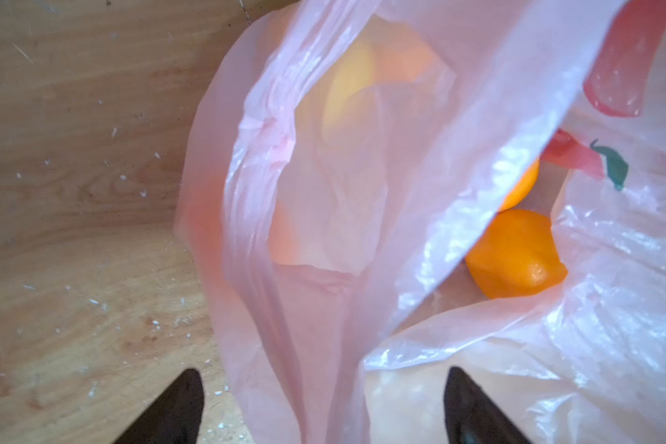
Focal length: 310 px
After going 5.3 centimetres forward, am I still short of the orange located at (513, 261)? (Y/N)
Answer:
Y
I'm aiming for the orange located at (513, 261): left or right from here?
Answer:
right
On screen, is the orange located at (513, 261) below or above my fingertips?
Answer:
above
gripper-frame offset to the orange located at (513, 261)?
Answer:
13.9 centimetres to the right, then 4.5 centimetres down, then 11.9 centimetres forward
